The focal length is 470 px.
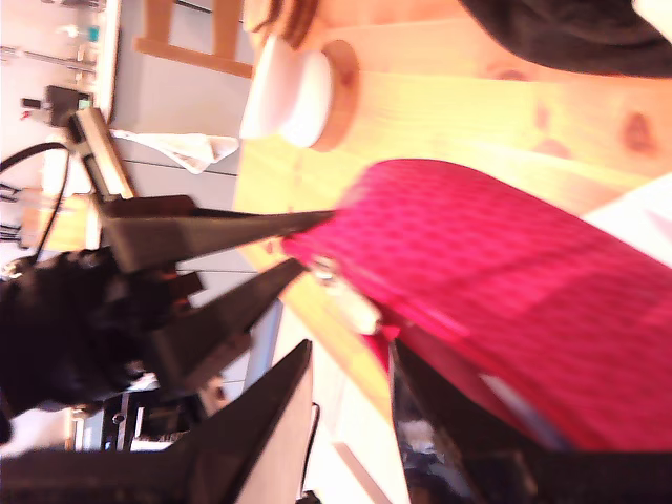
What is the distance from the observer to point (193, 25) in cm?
200.8

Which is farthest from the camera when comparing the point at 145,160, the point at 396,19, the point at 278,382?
the point at 145,160

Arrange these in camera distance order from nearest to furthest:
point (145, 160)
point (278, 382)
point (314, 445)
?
point (278, 382)
point (314, 445)
point (145, 160)

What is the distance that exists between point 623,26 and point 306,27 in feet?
1.616

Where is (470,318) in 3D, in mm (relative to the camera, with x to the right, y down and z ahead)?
(37, 18, 137)

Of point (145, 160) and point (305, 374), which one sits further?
point (145, 160)

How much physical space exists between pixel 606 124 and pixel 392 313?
21.6 cm

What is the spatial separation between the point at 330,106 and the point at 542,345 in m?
0.512

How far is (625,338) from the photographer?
137 millimetres

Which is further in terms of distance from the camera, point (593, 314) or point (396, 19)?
point (396, 19)

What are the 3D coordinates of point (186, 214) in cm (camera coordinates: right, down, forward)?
(-7.5, -1.9, 22.6)

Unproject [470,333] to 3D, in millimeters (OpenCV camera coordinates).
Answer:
(36, 22, 133)

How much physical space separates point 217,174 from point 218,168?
3.0 centimetres

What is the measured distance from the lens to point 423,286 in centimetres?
14.8

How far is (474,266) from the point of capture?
15.2cm

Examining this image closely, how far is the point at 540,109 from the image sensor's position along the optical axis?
0.328 metres

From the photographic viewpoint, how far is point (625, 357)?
0.132 m

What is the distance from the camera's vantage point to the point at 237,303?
0.198 m

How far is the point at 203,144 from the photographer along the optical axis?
2.153 meters

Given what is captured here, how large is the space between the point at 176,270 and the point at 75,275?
1.60 inches

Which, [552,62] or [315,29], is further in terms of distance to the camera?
[315,29]

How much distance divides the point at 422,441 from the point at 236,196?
0.850 metres

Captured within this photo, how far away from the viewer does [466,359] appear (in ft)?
0.441
